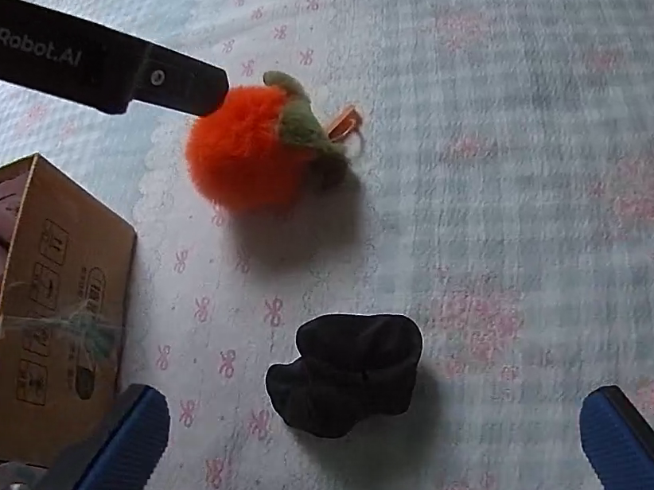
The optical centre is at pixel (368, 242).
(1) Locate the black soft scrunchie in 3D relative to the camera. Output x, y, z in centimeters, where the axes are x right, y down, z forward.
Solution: (-1.1, 4.9, 19.8)
